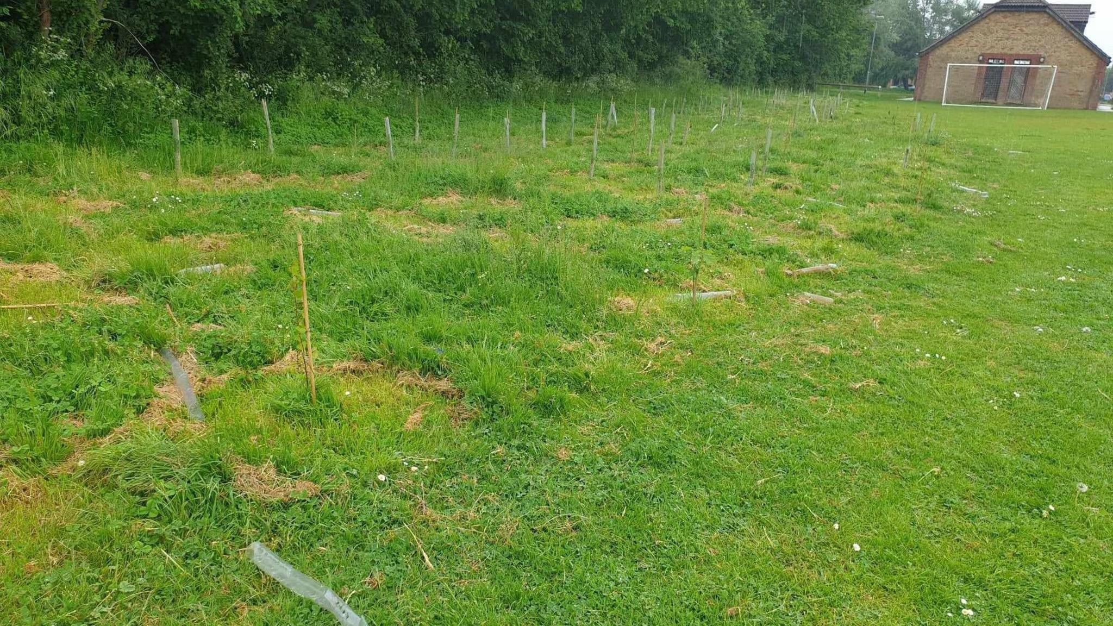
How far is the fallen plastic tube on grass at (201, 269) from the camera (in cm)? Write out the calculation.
Endpoints: (178, 271), (225, 267)
Real span ≈ 39.9 cm
Span in pixels = √((225 - 178)² + (271 - 267)²) = 47 px
Focal length ≈ 650 px
Distance from the camera = focal length × real span / span in pixels = 650 × 39.9 / 47 = 551.8 cm
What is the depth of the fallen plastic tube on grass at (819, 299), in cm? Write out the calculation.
Endpoints: (800, 294), (834, 302)
Real span ≈ 33.7 cm
Span in pixels = √((834 - 800)² + (302 - 294)²) = 35 px
Distance from the camera = focal length × real span / span in pixels = 650 × 33.7 / 35 = 625.9 cm
